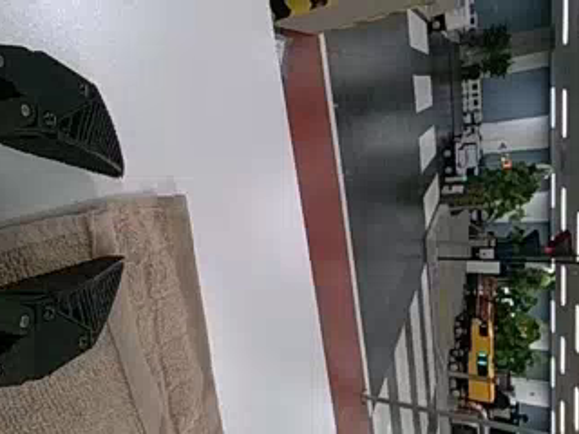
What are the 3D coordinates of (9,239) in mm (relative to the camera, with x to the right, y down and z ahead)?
(-116, 9, 153)

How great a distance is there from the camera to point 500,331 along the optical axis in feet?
31.32

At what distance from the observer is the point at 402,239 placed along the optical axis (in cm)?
495.3

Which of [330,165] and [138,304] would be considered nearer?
[138,304]

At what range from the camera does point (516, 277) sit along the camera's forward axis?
11.79 m

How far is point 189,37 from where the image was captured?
0.864ft

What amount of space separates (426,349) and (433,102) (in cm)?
469.7

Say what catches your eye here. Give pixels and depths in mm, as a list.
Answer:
- towel [154,333]: 217 mm

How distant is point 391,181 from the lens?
178.03 inches

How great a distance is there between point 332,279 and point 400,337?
2.39 m

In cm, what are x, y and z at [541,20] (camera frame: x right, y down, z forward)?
(725.9, -567.5, 1178.3)

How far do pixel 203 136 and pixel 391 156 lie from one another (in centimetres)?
450.4

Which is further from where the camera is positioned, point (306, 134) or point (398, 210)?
point (398, 210)

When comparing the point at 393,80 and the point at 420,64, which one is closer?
the point at 393,80

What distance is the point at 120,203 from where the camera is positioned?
20.3 centimetres

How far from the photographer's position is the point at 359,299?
3.28 metres

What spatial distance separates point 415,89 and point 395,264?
9.858 feet

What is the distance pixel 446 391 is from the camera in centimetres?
750.1
